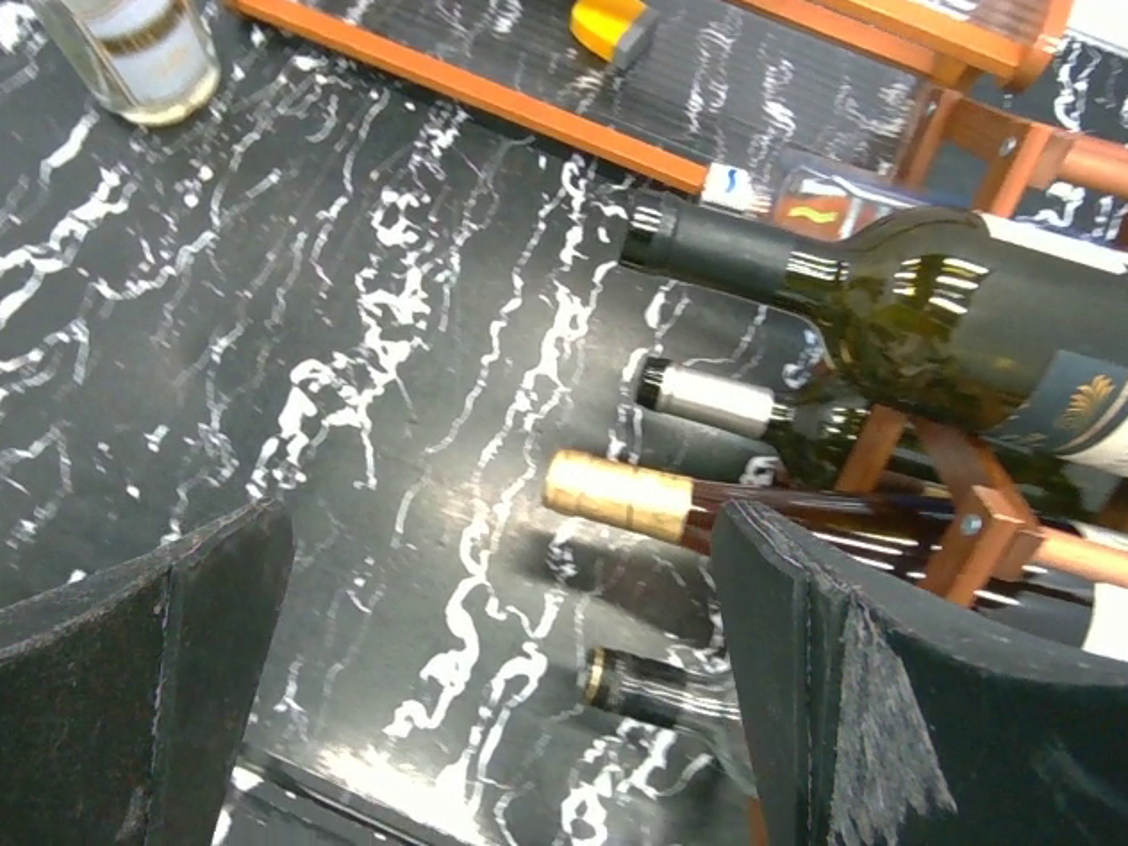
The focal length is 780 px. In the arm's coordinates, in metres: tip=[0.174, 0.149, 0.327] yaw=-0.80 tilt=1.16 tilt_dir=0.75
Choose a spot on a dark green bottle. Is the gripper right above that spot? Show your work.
Dark green bottle: at (1050, 341)
Where the gripper would land: (493, 608)
Error right in the image: about 0.177 m
Error up in the image: about 0.070 m
Image right, in the arm's axes = (cos(yaw), sin(yaw)) = (cos(-0.80), sin(-0.80)) = (0.697, -0.717)
Image up, in the arm's axes = (-sin(yaw), cos(yaw)) = (0.717, 0.697)
Move = error right * image right + error up * image up = 0.177 * (0.697, -0.717) + 0.070 * (0.717, 0.697) = (0.174, -0.078) m
New position = tip + move = (0.174, 0.149) + (0.174, -0.078) = (0.348, 0.071) m
Distance to move = sqrt(0.174^2 + (-0.078)^2) = 0.191 m
Lined up (within 0.02 m)? 0.191 >= 0.02, so no
